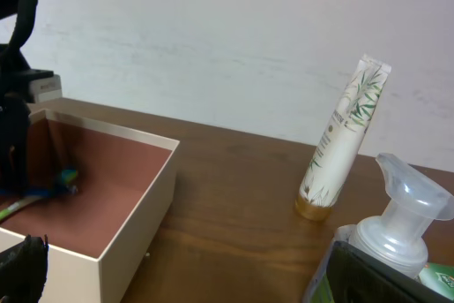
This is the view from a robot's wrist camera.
To grasp the tube, what opening width is needed? Give it in cm. Round it. Return JSON.
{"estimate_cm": 4}
Next: overall length of the tube. Give it in cm. Round it. Return JSON.
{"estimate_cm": 20}
